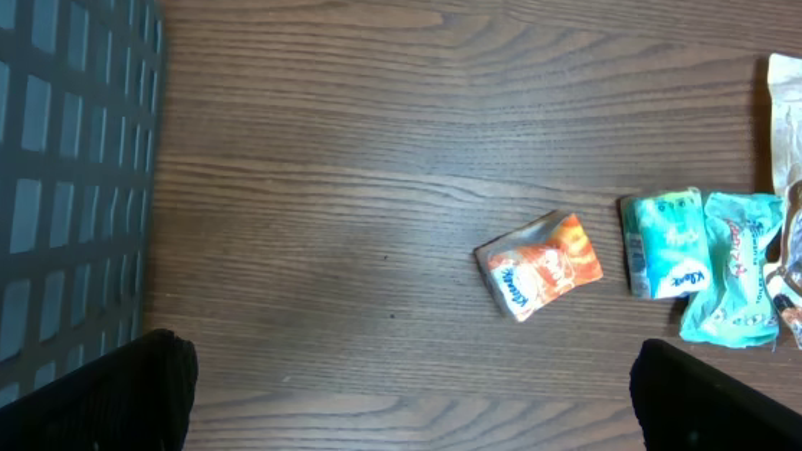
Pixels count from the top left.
The forward offset of the grey plastic basket at x=56, y=54 from the gripper's fingertips along the tool axis is 109 mm.
To grasp the grey plastic basket at x=56, y=54, the jaws have to slide left.
The forward distance from the fingertips along the gripper's axis to the small orange packet at x=540, y=261 is 193 mm.
